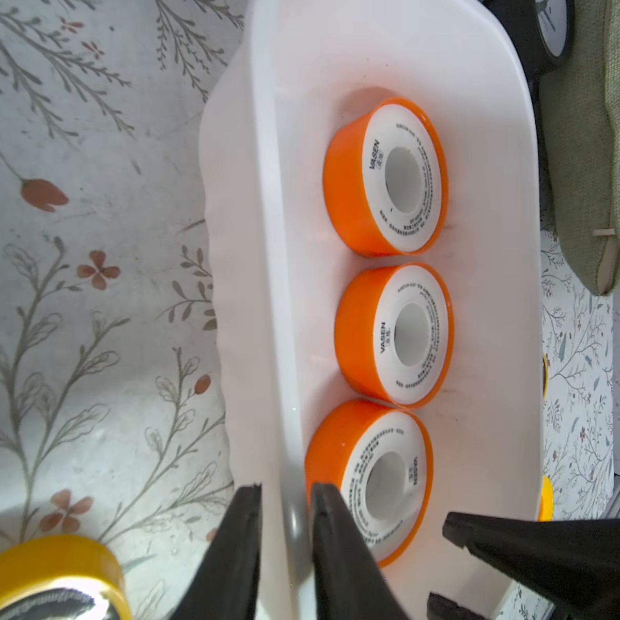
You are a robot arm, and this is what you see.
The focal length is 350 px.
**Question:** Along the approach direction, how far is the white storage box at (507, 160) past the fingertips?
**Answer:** about 120 millimeters

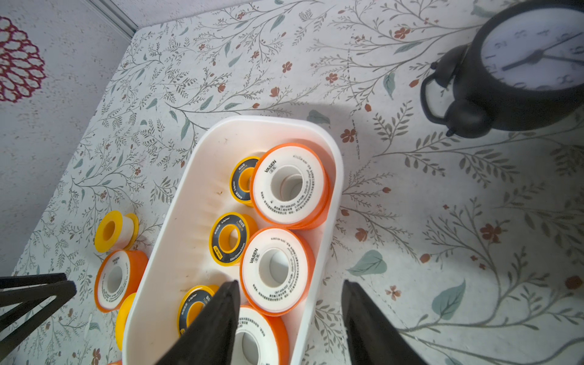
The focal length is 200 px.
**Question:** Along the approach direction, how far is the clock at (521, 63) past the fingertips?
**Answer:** about 119 millimeters

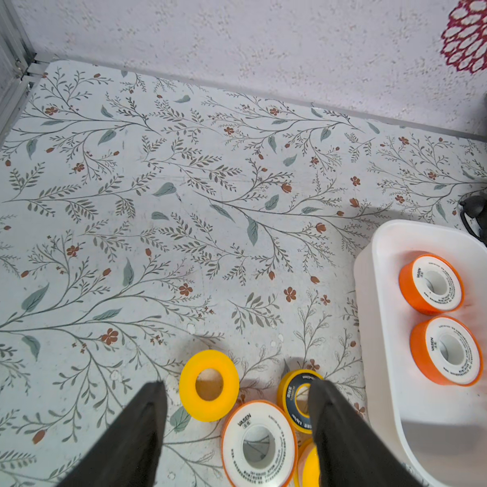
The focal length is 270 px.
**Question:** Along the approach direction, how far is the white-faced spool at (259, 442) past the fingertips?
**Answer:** about 94 millimeters

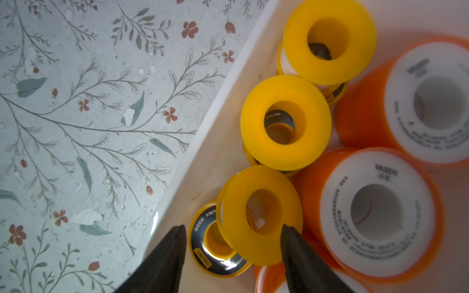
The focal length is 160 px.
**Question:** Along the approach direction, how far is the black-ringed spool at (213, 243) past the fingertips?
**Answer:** about 21 millimeters

